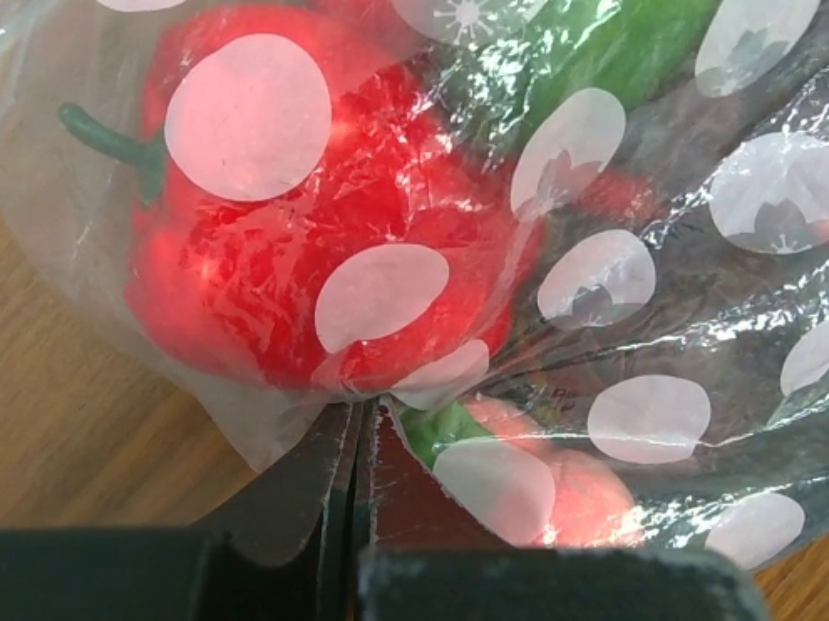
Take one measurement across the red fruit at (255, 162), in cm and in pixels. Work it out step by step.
Physical size ≈ 7.3 cm
Edge pixels: (164, 38), (410, 373)
Size in the image = √((410 - 164)² + (373 - 38)²) = 416 px
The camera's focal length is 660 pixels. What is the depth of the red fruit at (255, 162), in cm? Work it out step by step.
Depth = focal length × physical size / size in the image = 660 × 7.3 / 416 = 11.6 cm
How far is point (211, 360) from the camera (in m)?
0.122
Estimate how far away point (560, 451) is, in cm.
13.9
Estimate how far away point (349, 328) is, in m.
0.118
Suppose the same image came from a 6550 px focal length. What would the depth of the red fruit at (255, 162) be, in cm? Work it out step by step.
Depth = focal length × physical size / size in the image = 6550 × 7.3 / 416 = 114.9 cm
